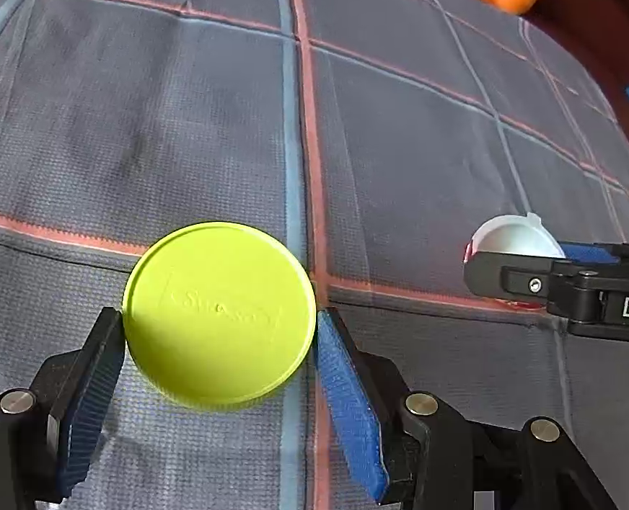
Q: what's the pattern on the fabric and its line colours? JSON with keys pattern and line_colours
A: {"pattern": "plaid", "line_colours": ["red", "light blue"]}
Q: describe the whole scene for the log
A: A black gripper with blue pads has its two fingers on either side of a round lime-green lid, over a dark grey cloth with red and light blue lines. At the right, another black gripper is at a small container that is white inside with some red on the outside. Part of an orange object shows at the top right edge.
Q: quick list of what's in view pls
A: lime-green round lid, white-and-red container, two black grippers, checked cloth, orange object at the top edge
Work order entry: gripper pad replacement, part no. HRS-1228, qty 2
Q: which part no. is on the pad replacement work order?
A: The part number is HRS-1228.
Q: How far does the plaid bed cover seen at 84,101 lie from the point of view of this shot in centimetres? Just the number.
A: 17.1
